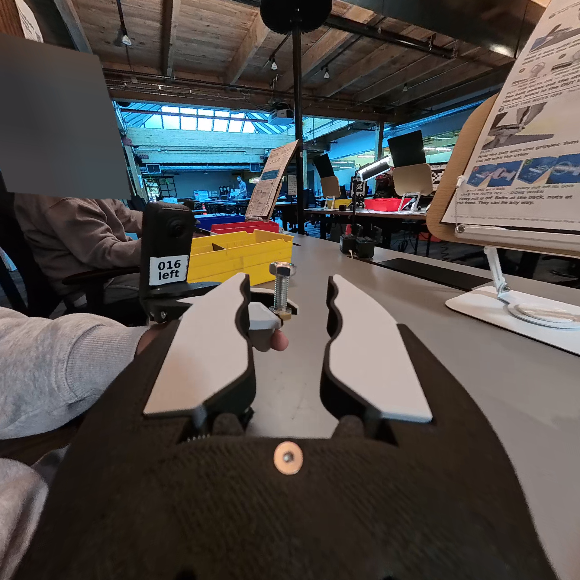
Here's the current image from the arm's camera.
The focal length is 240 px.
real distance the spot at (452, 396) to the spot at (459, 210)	41.1 centimeters.
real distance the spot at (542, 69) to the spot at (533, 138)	10.9 centimeters.
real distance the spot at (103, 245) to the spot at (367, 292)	91.3 centimeters.
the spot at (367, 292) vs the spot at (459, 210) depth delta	13.8 centimeters.
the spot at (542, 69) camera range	33.8 centimeters.
